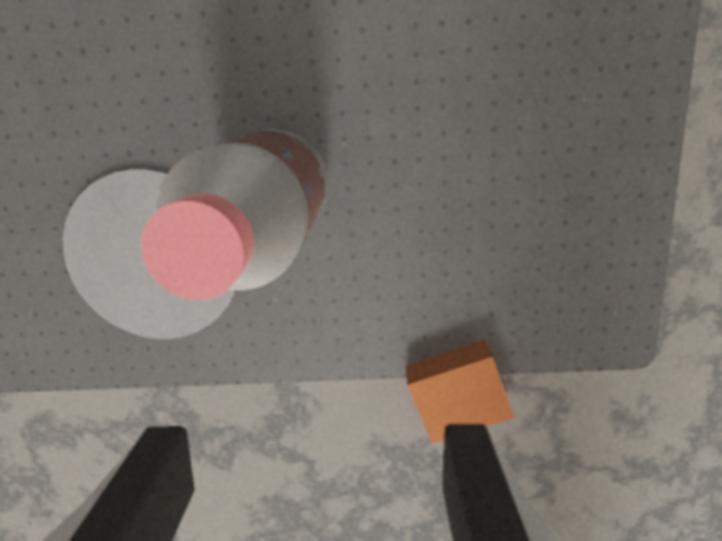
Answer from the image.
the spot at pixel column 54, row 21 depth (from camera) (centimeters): 25.1
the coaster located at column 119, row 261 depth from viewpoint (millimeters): 285
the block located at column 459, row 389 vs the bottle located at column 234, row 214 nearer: bottle
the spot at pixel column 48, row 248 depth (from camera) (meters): 0.289
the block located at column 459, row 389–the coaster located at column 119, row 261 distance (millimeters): 199
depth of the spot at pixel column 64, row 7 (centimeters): 24.9
